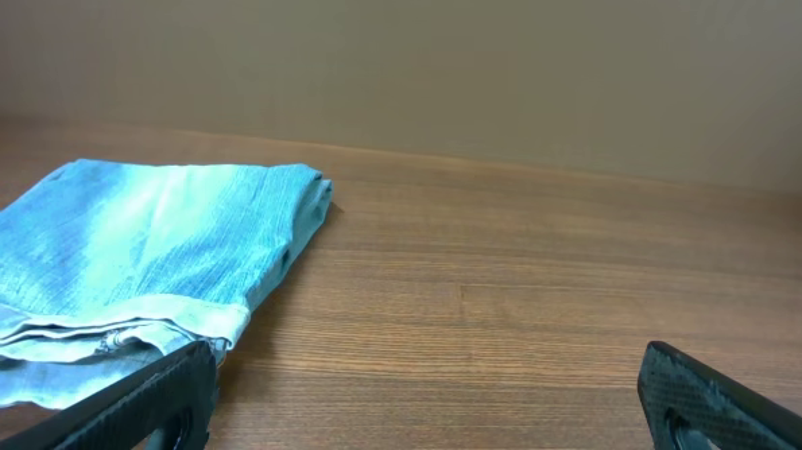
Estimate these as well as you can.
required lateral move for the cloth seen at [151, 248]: left
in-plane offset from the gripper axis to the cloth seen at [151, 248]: 0.215 metres to the left; 0.101 metres down
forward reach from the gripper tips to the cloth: 0.213 metres
